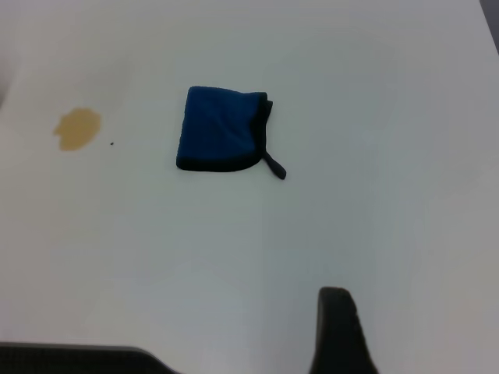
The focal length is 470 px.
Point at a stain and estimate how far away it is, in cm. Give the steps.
Location: (79, 128)
Opposite edges: (60, 139), (99, 115)
Size in the image = sqrt((99 - 60)^2 + (139 - 115)^2) = 46 px
Real size: about 5.7 cm
Distance = focal length * real size / size in the image = 470 * 5.7 / 46 = 58.2 cm
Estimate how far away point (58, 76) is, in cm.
64.9
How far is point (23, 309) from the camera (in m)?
0.477
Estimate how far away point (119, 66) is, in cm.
66.0
